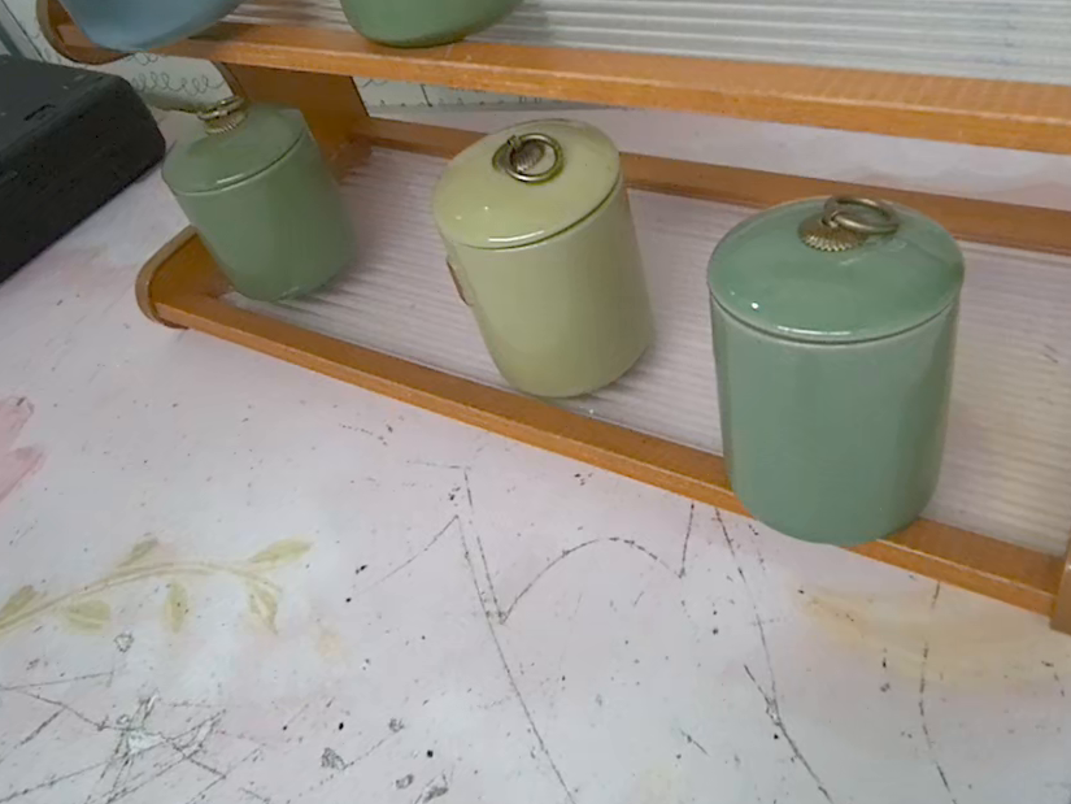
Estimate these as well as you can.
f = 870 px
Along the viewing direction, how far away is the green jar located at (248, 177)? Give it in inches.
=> approximately 16.9 inches
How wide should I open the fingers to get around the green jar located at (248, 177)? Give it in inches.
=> approximately 2.8 inches
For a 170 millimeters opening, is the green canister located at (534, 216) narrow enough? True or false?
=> true
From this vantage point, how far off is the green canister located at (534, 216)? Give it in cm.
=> approximately 33.1 centimeters
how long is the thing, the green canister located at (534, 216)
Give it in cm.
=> approximately 10.8 centimeters
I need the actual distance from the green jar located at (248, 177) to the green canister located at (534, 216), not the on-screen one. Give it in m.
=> approximately 0.184 meters
